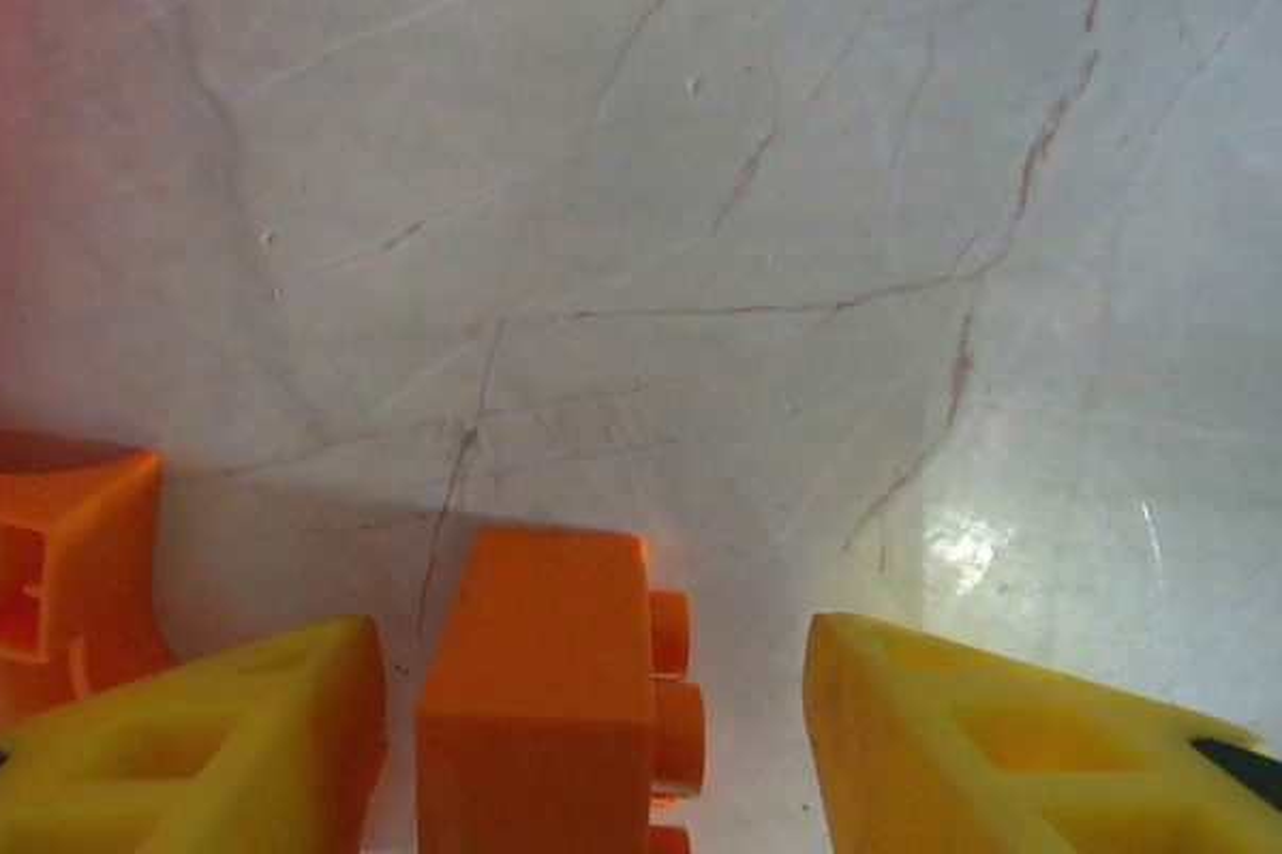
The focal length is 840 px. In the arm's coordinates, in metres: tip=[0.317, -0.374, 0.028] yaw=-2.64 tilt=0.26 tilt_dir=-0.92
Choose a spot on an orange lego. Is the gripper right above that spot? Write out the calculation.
Orange lego: at (557, 713)
Going straight down, the gripper lands at: (591, 661)
Gap right in the picture ~ -0.002 m
Gap up in the picture ~ 0.011 m (as if seen from straight overhead; perspective puts the point's pixel below the landing spot)
Picture right, in the arm's axes = (cos(yaw), sin(yaw)) = (cos(-2.64), sin(-2.64)) = (-0.877, -0.481)
Picture up, in the arm's axes = (-sin(yaw), cos(yaw)) = (0.481, -0.877)
Move = gap right * picture right + gap up * picture up = -0.002 * (-0.877, -0.481) + 0.011 * (0.481, -0.877) = (0.007, -0.009) m
Target = tip + move = (0.317, -0.374) + (0.007, -0.009) = (0.324, -0.383) m
Distance to move = sqrt(0.007**2 + (-0.009)**2) = 0.011 m
Lined up (within 0.02 m)? 0.011 < 0.02, so yes
